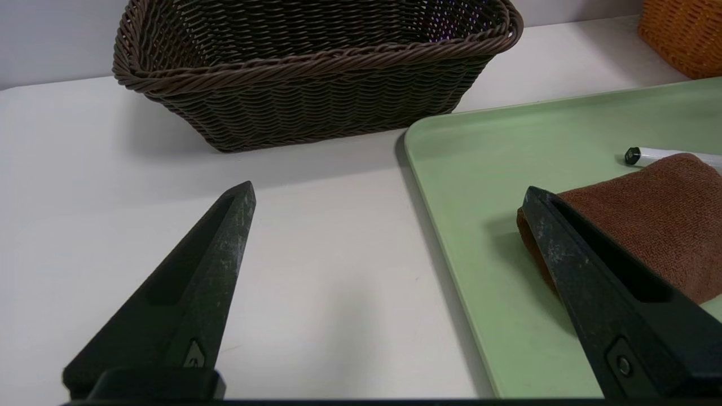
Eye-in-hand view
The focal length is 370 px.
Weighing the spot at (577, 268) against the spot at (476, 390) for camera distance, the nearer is the spot at (577, 268).
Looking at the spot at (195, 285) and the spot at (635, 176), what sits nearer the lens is the spot at (195, 285).
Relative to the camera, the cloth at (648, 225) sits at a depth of 20.1cm.
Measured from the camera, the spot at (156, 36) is 29.8cm away.
